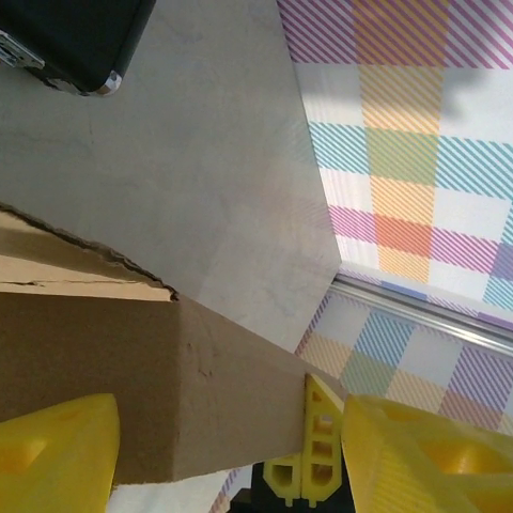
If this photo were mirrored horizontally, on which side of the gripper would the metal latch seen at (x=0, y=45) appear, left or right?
right

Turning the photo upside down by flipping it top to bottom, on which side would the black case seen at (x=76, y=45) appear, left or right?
left

